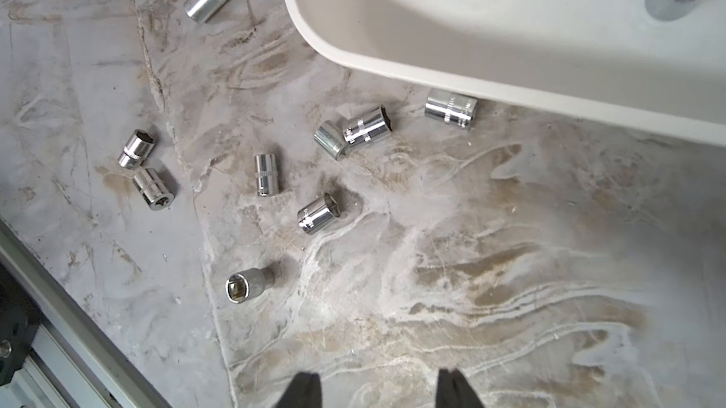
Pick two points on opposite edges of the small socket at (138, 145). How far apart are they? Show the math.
True size: about 2.9 cm
Edges: (123, 167), (148, 133)
Apparent size = sqrt((148 - 123)^2 + (167 - 133)^2) = 42 px
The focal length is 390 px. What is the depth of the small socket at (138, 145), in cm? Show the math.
Distance from the camera = focal length * true size / apparent size = 390 * 2.9 / 42 = 26.9 cm
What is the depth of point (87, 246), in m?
0.31
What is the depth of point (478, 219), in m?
0.21
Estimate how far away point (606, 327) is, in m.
0.19
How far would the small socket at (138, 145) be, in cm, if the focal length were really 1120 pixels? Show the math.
Distance from the camera = focal length * true size / apparent size = 1120 * 2.9 / 42 = 77.3 cm
